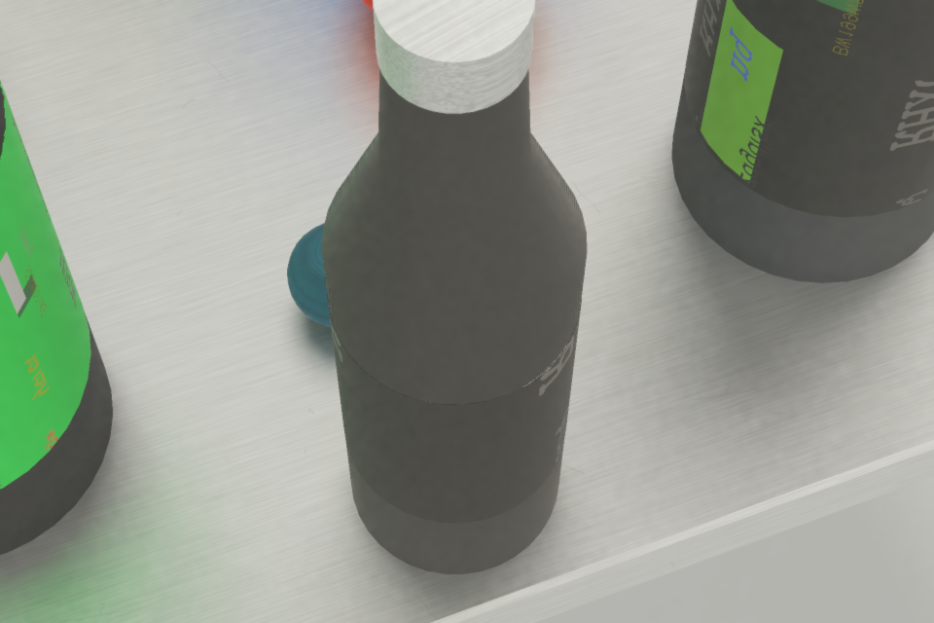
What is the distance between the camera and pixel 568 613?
4.458 feet

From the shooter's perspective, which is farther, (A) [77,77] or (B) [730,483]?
(A) [77,77]

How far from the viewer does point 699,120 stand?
1.875 feet

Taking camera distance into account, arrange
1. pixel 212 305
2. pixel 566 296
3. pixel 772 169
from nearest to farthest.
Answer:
pixel 566 296, pixel 772 169, pixel 212 305

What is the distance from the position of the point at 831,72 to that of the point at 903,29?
27mm

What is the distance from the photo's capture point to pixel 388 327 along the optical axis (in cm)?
43.2

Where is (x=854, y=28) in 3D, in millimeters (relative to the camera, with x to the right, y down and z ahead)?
(95, -69, 486)

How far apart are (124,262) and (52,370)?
99mm

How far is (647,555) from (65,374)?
17.1 centimetres

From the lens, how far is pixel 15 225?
0.455 meters

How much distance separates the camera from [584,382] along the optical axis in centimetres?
58.4

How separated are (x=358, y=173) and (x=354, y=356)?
0.051 meters

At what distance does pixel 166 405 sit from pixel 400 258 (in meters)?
0.183

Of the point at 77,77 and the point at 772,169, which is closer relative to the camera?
the point at 772,169

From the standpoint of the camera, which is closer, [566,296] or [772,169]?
[566,296]

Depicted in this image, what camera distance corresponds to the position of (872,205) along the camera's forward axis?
22.01 inches

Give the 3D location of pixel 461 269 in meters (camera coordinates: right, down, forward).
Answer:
(-0.001, -0.009, 0.415)

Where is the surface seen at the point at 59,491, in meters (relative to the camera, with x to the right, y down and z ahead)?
(-0.113, 0.050, 0.551)

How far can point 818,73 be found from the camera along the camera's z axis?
19.95 inches

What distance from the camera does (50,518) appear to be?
558mm

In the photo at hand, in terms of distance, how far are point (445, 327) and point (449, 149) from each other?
55mm

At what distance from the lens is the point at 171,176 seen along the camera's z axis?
61.6 cm

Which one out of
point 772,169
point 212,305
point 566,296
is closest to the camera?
point 566,296
